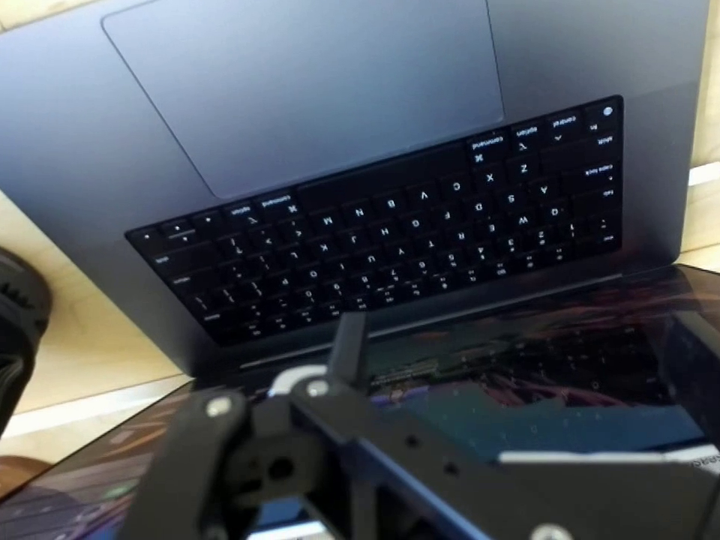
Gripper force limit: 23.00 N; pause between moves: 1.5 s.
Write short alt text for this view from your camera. Open grey laptop beneath a black gripper
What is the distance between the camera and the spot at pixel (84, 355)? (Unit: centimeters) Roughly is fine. 41
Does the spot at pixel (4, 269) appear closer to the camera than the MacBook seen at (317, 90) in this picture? No
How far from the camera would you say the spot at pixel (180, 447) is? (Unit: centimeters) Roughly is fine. 10
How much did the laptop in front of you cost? I can't tell what the laptop cost from a photo.
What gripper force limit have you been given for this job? 23.00 N
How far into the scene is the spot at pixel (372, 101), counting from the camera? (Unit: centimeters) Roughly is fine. 27
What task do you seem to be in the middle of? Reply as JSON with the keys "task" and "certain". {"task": "reaching over or handling an open laptop, perhaps to close it", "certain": false}
